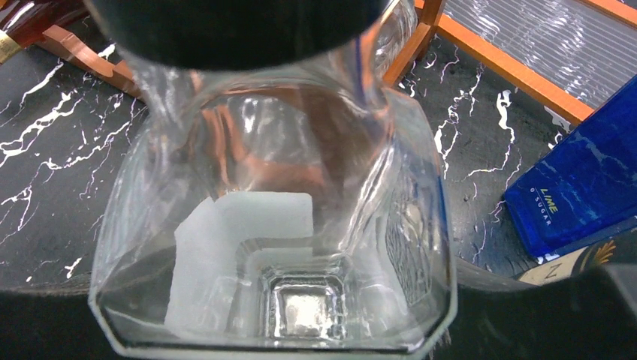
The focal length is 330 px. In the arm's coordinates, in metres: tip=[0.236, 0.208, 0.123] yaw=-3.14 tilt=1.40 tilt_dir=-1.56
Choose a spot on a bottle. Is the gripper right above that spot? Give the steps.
Bottle: pixel (20, 26)
Where the gripper would land: (313, 280)
Error right in the picture: about -0.284 m
Error up in the picture: about 0.234 m
Picture right, in the arm's axes = (cos(yaw), sin(yaw)) = (cos(-3.14), sin(-3.14)) = (-1.000, -0.002)
Picture up, in the arm's axes = (-sin(yaw), cos(yaw)) = (0.002, -1.000)
Move = error right * picture right + error up * picture up = -0.284 * (-1.000, -0.002) + 0.234 * (0.002, -1.000) = (0.284, -0.233) m
Goal = tip + move = (0.236, 0.208) + (0.284, -0.233) = (0.520, -0.025) m
Length of the move = sqrt(0.284^2 + (-0.233)^2) = 0.367 m
Lined up (within 0.02 m)? 0.367 >= 0.02, so no
